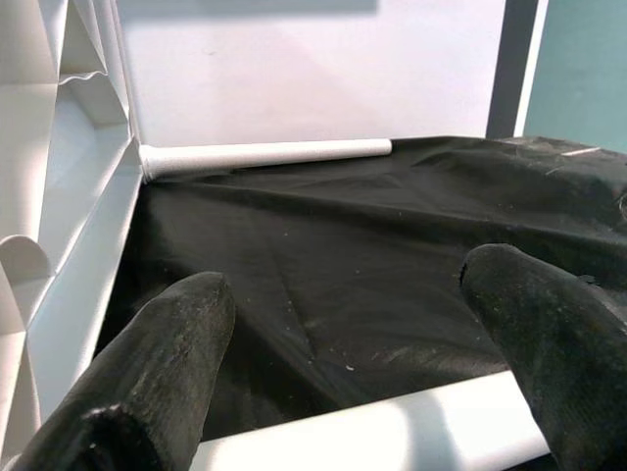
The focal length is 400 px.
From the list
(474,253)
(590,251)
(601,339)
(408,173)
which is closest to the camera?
(601,339)

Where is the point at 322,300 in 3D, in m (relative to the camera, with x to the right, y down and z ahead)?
(0.003, 0.047, 0.277)

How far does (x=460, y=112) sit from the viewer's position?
0.87m

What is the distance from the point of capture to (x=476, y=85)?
86.6cm

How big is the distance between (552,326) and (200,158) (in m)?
0.61

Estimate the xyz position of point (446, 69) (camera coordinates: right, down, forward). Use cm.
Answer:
(26.7, -34.4, 82.8)

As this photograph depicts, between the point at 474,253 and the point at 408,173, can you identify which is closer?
the point at 474,253

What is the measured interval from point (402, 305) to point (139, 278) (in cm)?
19.9

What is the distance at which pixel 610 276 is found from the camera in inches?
11.78

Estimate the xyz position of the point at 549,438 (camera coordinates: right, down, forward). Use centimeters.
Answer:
(4.1, 3.7, 7.1)

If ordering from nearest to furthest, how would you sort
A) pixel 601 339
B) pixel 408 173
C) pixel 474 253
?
pixel 601 339, pixel 474 253, pixel 408 173

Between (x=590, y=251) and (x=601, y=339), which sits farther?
(x=590, y=251)

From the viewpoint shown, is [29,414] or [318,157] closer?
[29,414]

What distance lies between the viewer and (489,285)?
8.9cm

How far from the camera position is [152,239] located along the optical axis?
374mm

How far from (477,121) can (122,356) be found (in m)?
0.96

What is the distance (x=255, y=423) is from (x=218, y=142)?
0.59 m

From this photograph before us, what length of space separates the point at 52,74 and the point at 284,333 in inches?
7.66

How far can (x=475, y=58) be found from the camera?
2.766 feet

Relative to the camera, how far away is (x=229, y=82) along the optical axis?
2.190 feet

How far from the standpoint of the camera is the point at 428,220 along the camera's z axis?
0.40 metres

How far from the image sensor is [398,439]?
151mm
